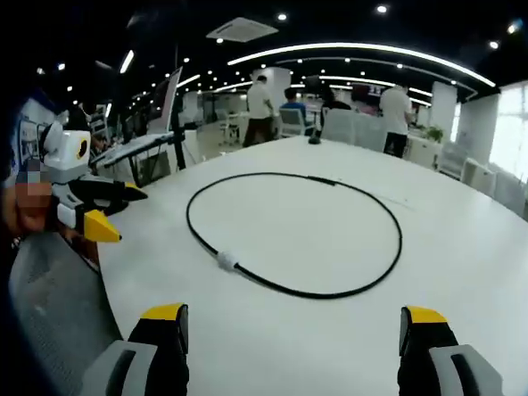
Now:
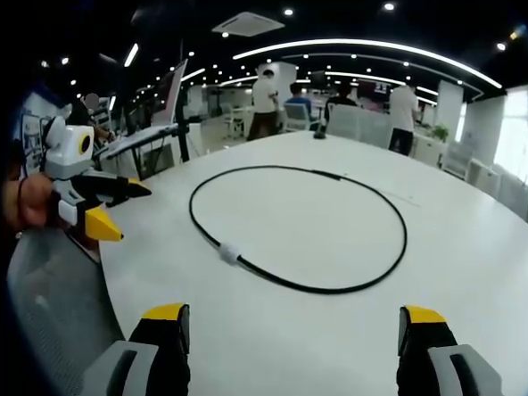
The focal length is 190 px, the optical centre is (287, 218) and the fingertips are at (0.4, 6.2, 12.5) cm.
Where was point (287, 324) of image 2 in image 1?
[285, 328]
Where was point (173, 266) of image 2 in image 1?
[171, 273]
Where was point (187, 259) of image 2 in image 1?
[185, 267]
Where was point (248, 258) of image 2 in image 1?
[245, 265]
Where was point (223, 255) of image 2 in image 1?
[220, 263]
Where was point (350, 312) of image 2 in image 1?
[347, 315]
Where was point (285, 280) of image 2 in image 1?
[283, 287]
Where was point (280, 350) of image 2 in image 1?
[278, 352]
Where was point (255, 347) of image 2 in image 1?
[254, 350]
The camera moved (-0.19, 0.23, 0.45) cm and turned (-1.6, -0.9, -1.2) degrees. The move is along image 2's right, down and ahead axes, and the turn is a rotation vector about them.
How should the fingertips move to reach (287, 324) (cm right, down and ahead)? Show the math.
Same point in image 1: (285, 328)
Lens distortion: too large to triangulate
Depth ≈ 18.0 cm
Right of the camera ≈ 0.0 cm
Down from the camera ≈ 11.3 cm
Offset = (right, down, depth) − fingertips = (0.0, 11.3, 18.0) − (0.4, 6.2, 12.5) = (-0.4, 5.1, 5.5) cm
Between the fingers? no
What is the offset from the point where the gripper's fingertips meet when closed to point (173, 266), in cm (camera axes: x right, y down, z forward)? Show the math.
Same point in image 1: (171, 273)
Lens distortion: too large to triangulate
Depth ≈ 23.1 cm
Right of the camera ≈ -16.4 cm
Down from the camera ≈ 6.9 cm
Offset = (right, down, depth) − fingertips = (-16.4, 6.9, 23.1) − (0.4, 6.2, 12.5) = (-16.8, 0.7, 10.6) cm
Between the fingers? no
